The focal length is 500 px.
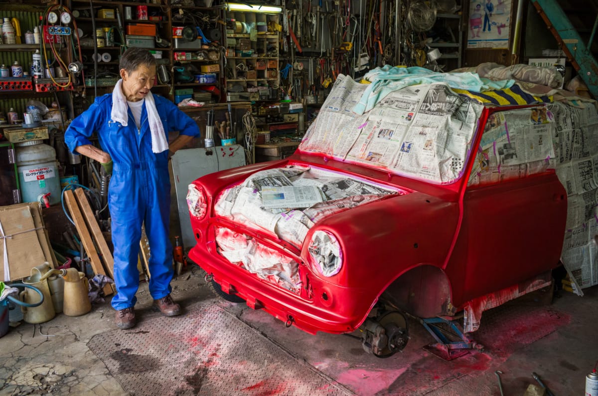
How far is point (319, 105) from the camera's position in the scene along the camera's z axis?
726 cm

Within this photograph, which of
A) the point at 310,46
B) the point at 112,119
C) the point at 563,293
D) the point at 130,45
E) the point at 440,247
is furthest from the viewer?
the point at 310,46

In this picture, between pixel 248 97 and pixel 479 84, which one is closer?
pixel 479 84

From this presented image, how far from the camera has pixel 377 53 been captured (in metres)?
7.52

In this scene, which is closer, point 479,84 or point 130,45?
point 479,84

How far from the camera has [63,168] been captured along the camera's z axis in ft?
16.0

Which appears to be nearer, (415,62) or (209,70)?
(209,70)

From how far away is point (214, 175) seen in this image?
3.41 m

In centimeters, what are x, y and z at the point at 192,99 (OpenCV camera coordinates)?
(-125, -115, 588)

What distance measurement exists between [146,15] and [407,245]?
177 inches

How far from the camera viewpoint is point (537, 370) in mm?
2865

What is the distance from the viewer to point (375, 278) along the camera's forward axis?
7.72 ft

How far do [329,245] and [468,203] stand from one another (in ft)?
2.99

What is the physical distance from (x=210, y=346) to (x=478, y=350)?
1650mm

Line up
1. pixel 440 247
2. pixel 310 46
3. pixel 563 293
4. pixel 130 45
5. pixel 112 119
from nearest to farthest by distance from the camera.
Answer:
pixel 440 247 < pixel 112 119 < pixel 563 293 < pixel 130 45 < pixel 310 46

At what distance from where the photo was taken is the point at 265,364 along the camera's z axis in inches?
115

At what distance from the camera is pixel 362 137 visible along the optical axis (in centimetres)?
333

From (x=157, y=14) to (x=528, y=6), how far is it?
15.8 feet

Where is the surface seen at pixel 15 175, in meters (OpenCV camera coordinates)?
(-2.41, -0.19, 4.28)

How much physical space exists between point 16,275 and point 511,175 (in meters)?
3.55

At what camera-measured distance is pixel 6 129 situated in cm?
438

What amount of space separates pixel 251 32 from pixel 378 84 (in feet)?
11.1

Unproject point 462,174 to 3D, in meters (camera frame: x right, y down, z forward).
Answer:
(0.91, -0.13, 2.79)
